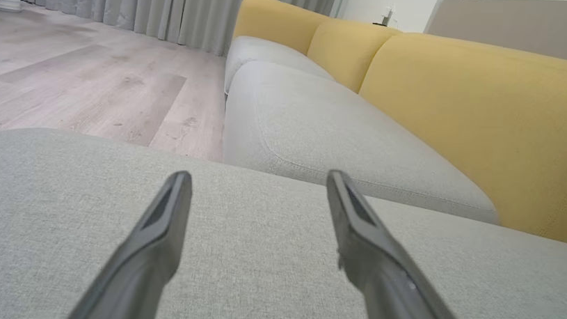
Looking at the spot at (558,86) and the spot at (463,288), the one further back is the spot at (558,86).
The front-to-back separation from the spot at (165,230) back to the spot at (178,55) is 2.819 m.
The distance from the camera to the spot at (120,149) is 0.391 m.
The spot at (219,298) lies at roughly 0.226 m from the camera.
